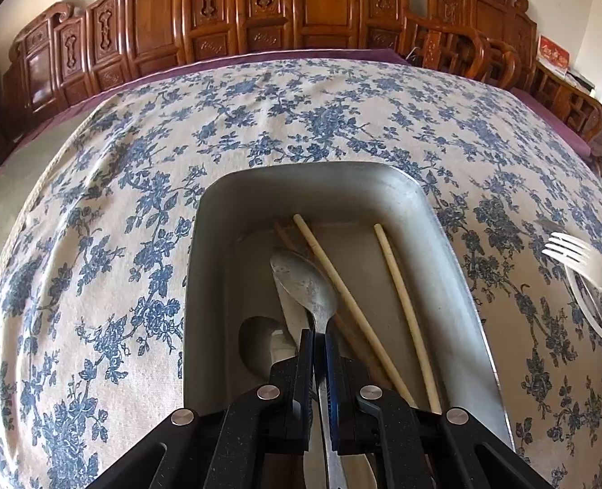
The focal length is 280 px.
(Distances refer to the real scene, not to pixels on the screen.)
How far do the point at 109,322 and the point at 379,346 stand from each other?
17.4cm

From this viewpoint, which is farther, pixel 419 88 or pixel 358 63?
pixel 358 63

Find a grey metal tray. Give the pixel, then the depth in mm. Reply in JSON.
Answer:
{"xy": [440, 281], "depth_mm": 127}

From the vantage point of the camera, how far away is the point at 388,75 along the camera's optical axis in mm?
413

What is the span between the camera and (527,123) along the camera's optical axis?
1.224 ft

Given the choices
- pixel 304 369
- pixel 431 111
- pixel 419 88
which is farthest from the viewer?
pixel 419 88

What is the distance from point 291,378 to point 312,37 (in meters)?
1.194

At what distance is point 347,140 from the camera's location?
262 mm

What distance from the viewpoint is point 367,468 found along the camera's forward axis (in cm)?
9.3

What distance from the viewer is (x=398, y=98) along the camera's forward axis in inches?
13.67

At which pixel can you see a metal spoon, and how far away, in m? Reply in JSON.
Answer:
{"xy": [308, 287], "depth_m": 0.142}

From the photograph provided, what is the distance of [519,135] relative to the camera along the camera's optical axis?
326 millimetres

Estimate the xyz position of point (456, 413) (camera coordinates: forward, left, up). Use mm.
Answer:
(58, -44, -47)

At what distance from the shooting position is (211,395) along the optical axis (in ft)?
0.343

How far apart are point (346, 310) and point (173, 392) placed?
111mm

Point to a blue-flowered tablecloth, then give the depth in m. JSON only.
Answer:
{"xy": [117, 233], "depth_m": 0.197}

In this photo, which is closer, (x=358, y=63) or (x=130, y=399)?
(x=130, y=399)

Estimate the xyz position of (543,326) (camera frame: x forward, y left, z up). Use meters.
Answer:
(0.141, -0.181, -0.057)

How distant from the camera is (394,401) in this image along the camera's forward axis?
0.069m

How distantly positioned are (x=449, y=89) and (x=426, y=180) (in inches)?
13.22
